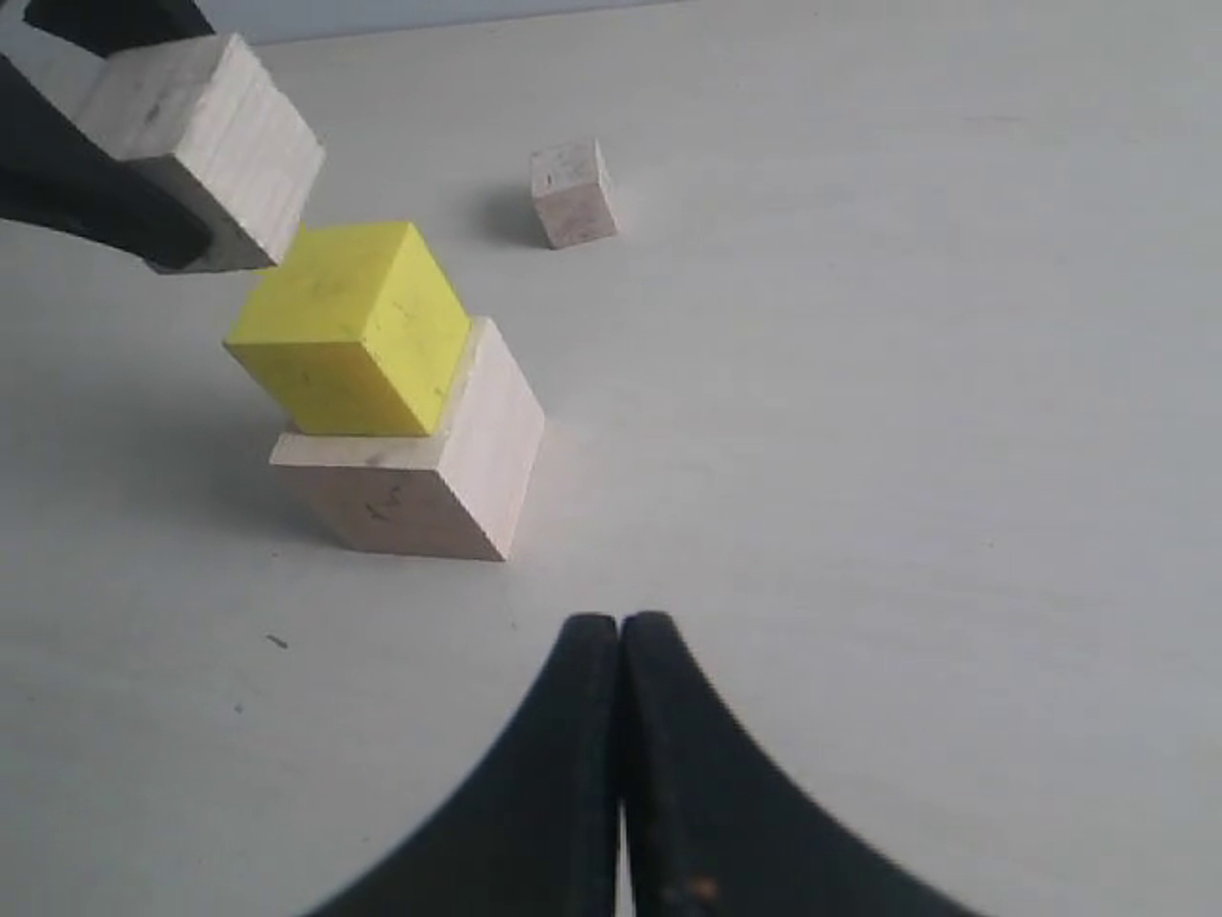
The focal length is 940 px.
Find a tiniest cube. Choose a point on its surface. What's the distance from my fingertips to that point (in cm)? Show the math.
Where the fingertips would meet: at (620, 686), depth: about 12.0 cm
Tiniest cube: at (573, 193), depth: about 51.8 cm
Ahead = object depth - fingertip depth = 51.8 - 12.0 = 39.8 cm
Right of the fingertips: about -2.0 cm
Down from the fingertips: about -15.9 cm
Straight-line distance = sqrt(ahead^2 + right^2 + down^2) = sqrt(39.8^2 + (-2.0)^2 + (-15.9)^2) = 42.9 cm
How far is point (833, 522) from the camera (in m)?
0.397
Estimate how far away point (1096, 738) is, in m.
0.325
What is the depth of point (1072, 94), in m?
0.502
